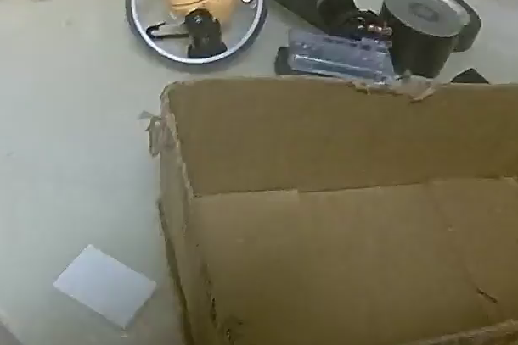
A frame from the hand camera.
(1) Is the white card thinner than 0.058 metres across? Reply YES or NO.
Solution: YES
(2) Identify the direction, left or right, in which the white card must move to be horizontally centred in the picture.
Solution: right
